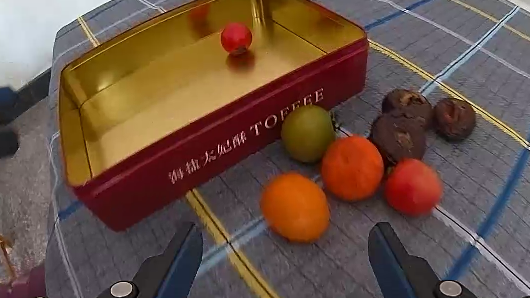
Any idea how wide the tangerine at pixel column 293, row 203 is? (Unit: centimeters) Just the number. 3.9
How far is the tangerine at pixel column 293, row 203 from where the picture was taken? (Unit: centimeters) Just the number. 15.5
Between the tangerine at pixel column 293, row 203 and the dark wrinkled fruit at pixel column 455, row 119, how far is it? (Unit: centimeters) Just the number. 13.3
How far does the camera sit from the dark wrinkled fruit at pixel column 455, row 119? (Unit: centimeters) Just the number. 19.6
